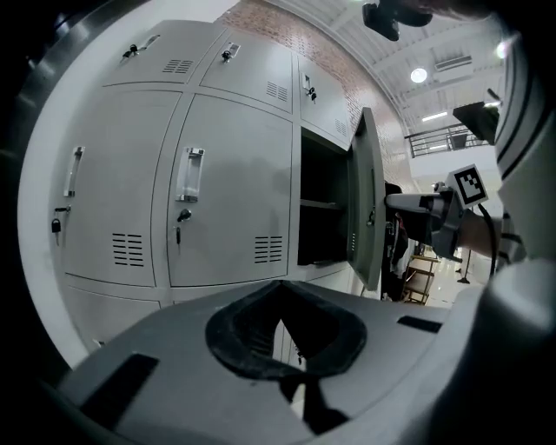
Question: Is the spot at pixel column 255, row 247 out past 54 cm from the camera? (yes/no)
Answer: no

Question: which is deeper the spot at pixel column 380, row 136 or the spot at pixel column 233, row 178
Answer: the spot at pixel column 380, row 136

Question: Can you tell me which is farther away, the spot at pixel column 249, row 128 or the spot at pixel column 178, row 247?
Answer: the spot at pixel column 249, row 128

